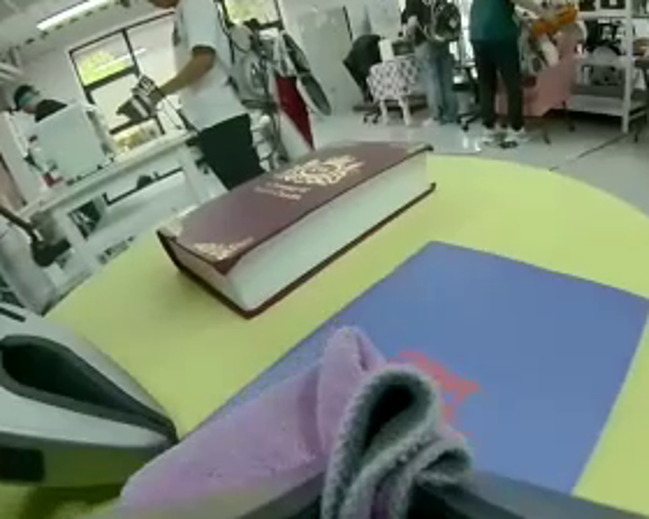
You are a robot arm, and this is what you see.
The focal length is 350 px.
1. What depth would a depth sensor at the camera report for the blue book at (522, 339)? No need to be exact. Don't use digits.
Fifteen centimetres.
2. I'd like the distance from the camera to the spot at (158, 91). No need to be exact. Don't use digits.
One hundred thirty-eight centimetres.
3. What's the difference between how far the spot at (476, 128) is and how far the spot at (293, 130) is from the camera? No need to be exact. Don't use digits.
One hundred sixty-five centimetres.
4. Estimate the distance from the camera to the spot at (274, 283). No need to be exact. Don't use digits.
Twenty-five centimetres.
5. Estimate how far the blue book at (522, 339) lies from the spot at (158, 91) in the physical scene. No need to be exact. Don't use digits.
One hundred sixty-four centimetres.
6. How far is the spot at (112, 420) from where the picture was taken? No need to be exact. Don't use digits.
Fourteen centimetres.
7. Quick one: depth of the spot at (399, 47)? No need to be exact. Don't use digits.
Three hundred eighty-three centimetres.
